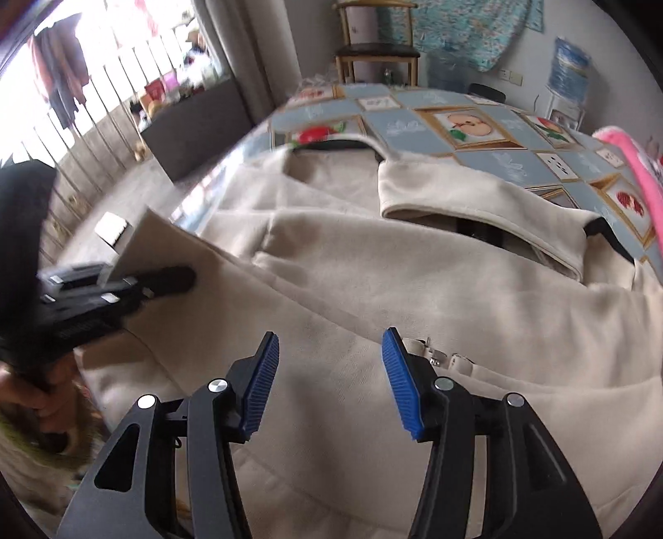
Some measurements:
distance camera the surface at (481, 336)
Roughly 5.1 inches.
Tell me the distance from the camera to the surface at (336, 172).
Roughly 9.3 inches.
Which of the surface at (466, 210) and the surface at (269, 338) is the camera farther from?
The surface at (466, 210).
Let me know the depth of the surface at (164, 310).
Roughly 6.0 inches.
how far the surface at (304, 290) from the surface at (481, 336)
Roughly 4.4 inches.
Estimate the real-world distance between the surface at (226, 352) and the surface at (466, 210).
Roughly 7.2 inches.
